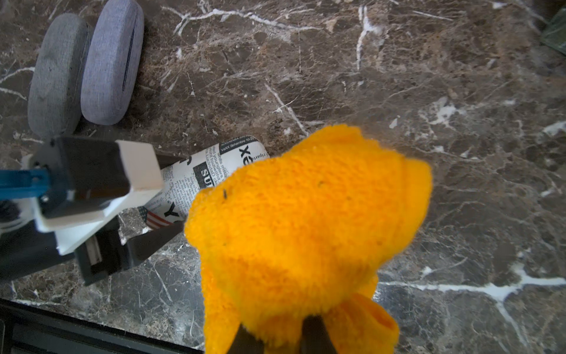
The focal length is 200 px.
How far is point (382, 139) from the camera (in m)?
0.21
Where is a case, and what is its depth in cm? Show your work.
Location: (214, 172)
Endpoints: (142, 217), (252, 136)
Size in the image = √((252 - 142)² + (217 - 136)²) = 137 px
Real size ≈ 14.9 cm
Depth = focal length × real size / size in the image = 200 × 14.9 / 137 = 21.8 cm
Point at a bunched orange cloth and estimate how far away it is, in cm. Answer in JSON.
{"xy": [307, 214], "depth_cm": 6.6}
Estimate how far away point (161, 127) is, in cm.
26.3
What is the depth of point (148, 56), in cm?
27.7
